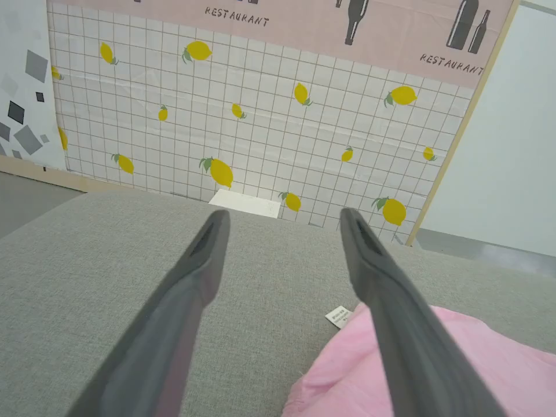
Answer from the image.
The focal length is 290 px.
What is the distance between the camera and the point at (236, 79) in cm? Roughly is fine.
80 cm
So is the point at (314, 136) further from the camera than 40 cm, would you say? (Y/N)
Y
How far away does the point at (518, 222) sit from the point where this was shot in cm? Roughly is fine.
109 cm
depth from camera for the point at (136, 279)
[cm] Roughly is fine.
28 cm
